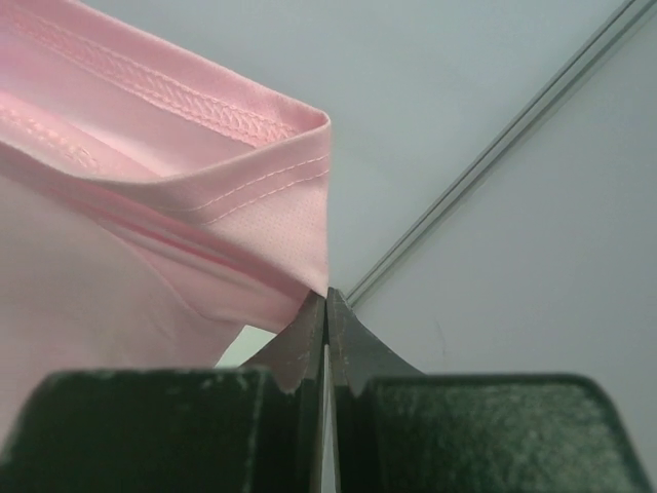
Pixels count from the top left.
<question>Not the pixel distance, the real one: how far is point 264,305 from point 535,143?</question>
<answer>around 610 mm</answer>
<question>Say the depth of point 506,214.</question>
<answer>around 613 mm</answer>
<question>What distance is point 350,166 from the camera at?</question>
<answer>around 736 mm</answer>
